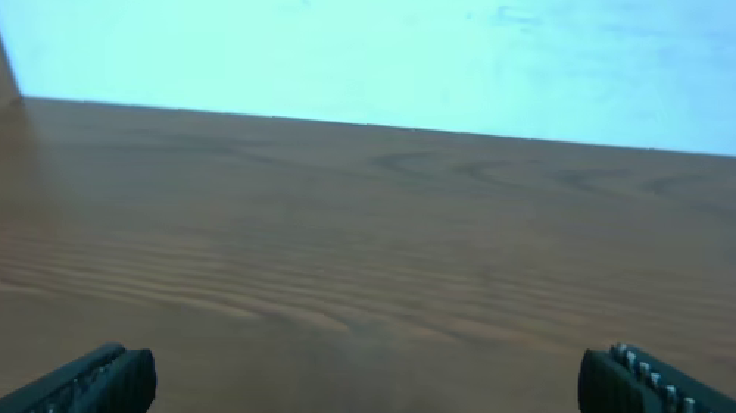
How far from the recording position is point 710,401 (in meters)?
0.069

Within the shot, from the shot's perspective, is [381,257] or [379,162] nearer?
[381,257]

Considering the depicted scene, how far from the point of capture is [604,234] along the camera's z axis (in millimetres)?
432

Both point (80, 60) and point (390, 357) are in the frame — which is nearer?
point (390, 357)

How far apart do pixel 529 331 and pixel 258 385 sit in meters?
0.183

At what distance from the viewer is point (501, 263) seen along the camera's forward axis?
391 mm

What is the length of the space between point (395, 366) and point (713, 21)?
0.519 metres

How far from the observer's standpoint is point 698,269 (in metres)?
0.394

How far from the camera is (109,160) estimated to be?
0.512 metres

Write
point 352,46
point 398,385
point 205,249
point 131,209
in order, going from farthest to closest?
point 352,46
point 131,209
point 205,249
point 398,385

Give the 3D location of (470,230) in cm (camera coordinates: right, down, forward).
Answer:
(9.2, 2.1, 43.0)

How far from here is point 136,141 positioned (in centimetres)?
55.3

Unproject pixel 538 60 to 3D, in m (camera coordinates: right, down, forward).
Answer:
(0.199, -0.171, 0.556)

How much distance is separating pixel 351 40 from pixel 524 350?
40.7 cm

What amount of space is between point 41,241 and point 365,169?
0.302m

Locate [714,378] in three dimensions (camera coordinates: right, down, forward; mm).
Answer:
(221, 110, 302)

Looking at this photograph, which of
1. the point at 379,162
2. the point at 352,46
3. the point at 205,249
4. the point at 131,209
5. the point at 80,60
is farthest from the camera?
the point at 80,60

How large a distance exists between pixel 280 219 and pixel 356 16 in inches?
10.67

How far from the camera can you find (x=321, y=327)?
1.069 feet

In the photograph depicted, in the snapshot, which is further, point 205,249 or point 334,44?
point 334,44

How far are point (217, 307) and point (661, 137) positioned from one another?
55.9 cm

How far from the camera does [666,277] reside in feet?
1.262

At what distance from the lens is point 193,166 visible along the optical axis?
1.665ft
